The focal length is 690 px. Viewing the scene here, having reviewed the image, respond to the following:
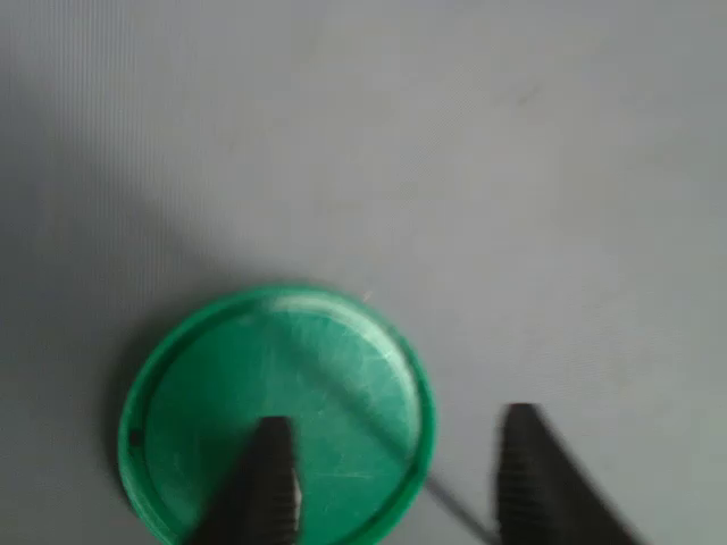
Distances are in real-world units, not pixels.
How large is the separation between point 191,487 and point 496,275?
105 millimetres

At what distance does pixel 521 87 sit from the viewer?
0.190 metres

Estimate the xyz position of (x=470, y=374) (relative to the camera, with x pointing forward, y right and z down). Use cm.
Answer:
(20.8, 3.2, 3.1)

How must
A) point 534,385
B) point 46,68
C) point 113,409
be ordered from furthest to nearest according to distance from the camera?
point 534,385 > point 113,409 > point 46,68

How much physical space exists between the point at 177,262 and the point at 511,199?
0.309 feet

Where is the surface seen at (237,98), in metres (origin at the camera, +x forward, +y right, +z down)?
(0.174, -0.032, -0.044)

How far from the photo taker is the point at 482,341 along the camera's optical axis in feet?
0.677

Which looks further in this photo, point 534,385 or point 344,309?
point 534,385

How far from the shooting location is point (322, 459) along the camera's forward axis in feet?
0.653

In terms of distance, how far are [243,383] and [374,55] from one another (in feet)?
0.308

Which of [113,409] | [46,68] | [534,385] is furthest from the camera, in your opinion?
[534,385]

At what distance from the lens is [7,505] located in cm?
18.6

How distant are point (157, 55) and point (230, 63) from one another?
0.056ft

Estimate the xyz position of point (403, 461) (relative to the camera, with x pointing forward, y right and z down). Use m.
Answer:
(0.206, 0.012, 0.056)

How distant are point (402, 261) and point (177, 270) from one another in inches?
2.41

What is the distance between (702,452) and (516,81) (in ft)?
0.466

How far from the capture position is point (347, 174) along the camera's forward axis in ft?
0.606

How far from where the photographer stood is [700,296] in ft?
0.722

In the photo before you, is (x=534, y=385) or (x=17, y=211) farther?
(x=534, y=385)

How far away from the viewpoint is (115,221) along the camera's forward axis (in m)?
0.175

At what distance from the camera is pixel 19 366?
17.8 cm

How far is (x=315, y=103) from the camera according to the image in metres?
0.178
